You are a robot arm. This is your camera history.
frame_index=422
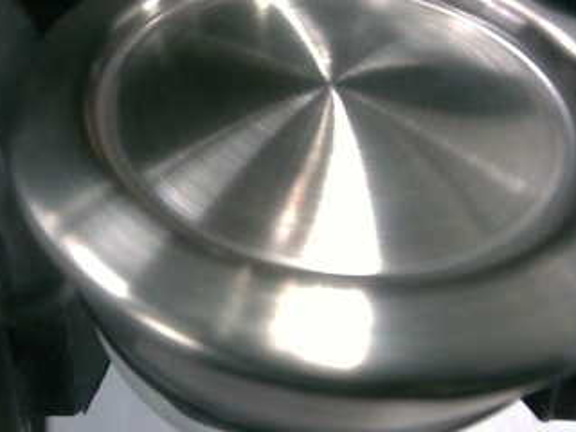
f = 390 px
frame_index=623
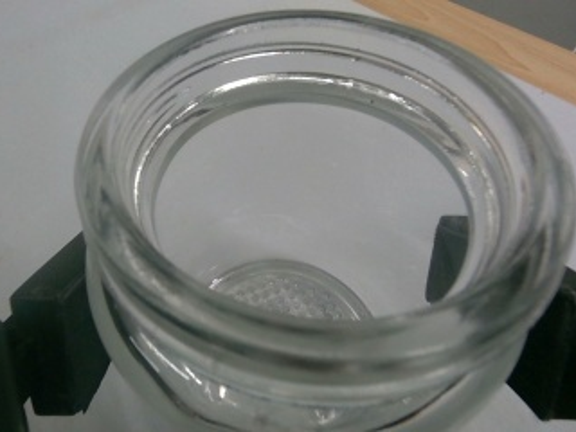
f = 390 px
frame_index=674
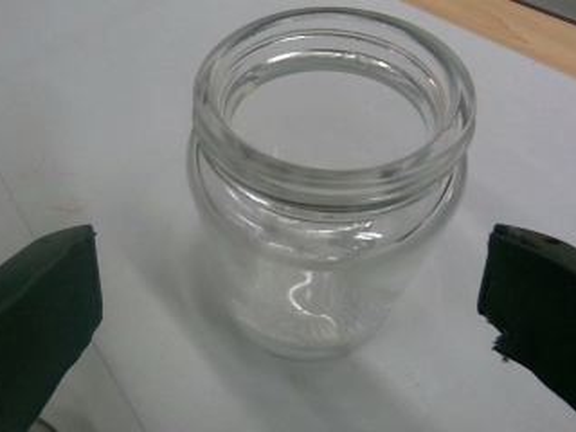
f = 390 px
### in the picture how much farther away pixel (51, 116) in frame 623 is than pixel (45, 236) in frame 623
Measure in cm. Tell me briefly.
My estimate is 4.4 cm.

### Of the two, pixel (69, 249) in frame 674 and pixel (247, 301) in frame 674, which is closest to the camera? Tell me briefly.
Pixel (69, 249) in frame 674 is nearer.

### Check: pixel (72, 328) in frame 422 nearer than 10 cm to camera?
Yes

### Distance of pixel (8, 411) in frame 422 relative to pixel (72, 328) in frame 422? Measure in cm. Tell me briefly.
Just about 1.9 cm.

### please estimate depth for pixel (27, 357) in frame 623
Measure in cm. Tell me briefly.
6.1 cm, roughly.

